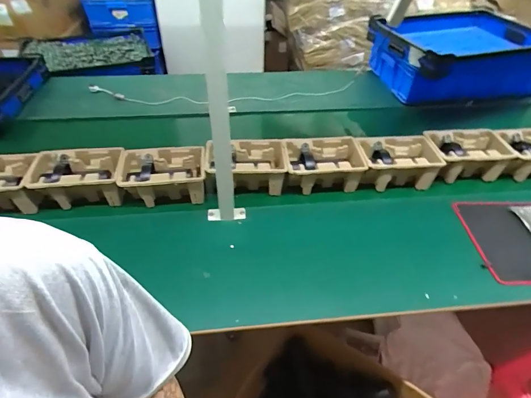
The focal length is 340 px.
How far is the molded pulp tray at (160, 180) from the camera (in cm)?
94.9
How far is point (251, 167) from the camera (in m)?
0.947
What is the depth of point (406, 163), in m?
0.999
